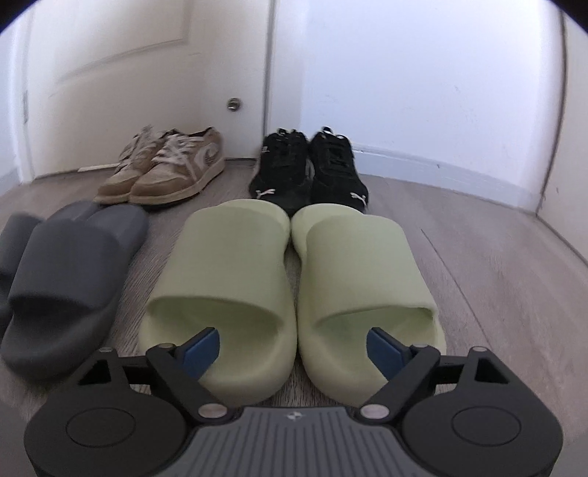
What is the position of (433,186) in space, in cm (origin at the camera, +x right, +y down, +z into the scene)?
(32.1, -18.6, 56.5)

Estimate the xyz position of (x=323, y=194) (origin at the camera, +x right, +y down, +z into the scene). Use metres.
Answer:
(0.039, -0.100, 0.372)

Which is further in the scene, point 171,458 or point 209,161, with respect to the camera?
point 209,161

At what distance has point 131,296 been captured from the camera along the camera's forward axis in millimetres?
220

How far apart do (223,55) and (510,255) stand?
64.6cm

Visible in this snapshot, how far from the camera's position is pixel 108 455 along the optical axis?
0.04 m

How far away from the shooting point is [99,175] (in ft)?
1.72

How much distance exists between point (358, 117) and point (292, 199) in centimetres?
30.6

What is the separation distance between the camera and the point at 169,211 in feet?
1.20

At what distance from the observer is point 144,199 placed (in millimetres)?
343

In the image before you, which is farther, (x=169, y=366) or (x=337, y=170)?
(x=337, y=170)

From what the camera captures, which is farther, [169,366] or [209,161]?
[209,161]

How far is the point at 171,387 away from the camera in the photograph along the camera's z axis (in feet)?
0.20

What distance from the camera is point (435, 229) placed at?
38.0 centimetres

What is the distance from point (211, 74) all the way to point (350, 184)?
0.38m

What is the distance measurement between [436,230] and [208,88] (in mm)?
514

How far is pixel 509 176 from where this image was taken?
54.3 cm

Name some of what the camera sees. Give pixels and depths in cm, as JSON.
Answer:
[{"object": "wall", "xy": [422, 73], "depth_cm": 43.4}, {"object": "wood floor", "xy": [496, 275], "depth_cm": 29.3}]
